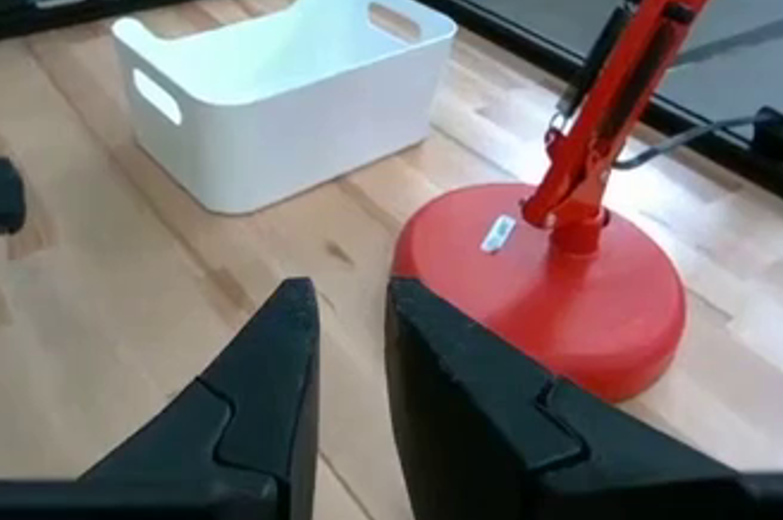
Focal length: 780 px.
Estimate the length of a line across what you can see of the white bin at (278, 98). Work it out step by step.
True size ≈ 20.8 cm
Edge pixels: (133, 128), (449, 50)
Size in pixels = sqrt((449 - 133)^2 + (128 - 50)^2) = 325 px
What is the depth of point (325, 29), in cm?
58.8
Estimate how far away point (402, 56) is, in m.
0.473
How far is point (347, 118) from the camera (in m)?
0.475
